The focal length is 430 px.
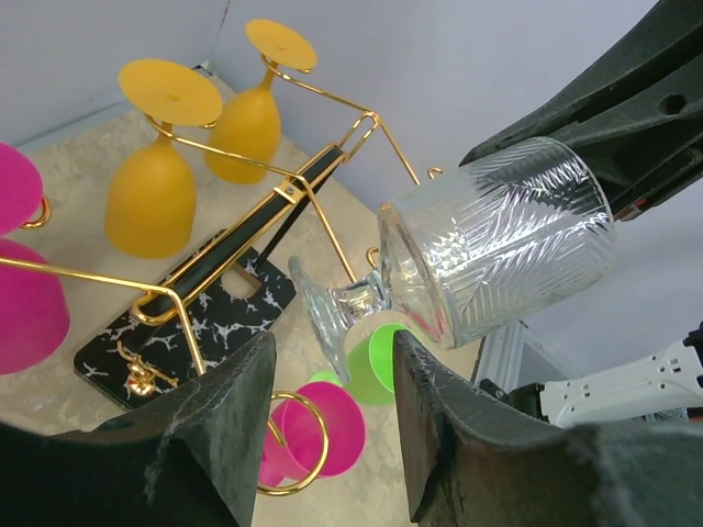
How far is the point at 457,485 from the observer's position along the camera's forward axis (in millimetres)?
62

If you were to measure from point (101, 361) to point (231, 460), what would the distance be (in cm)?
42.9

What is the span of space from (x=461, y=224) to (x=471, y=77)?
1.935 ft

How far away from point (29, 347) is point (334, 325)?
0.906 ft

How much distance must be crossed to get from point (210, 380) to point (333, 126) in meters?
0.750

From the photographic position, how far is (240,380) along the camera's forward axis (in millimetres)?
100

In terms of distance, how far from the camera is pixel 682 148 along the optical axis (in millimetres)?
182

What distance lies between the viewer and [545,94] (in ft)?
2.050

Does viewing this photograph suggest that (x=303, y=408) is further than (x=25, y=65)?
No

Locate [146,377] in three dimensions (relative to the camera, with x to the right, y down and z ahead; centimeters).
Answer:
(-22.6, 11.8, 45.5)

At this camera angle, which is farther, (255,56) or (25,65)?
(255,56)

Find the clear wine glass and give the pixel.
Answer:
(494, 251)

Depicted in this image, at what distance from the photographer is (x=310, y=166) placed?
0.369 metres

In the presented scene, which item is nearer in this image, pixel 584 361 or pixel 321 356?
pixel 321 356

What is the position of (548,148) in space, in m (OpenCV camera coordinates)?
(0.073, -0.045, 0.162)

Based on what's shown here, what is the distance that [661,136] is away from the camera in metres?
0.184

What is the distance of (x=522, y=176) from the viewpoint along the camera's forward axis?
0.157 m

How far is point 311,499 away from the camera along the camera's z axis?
0.506 metres
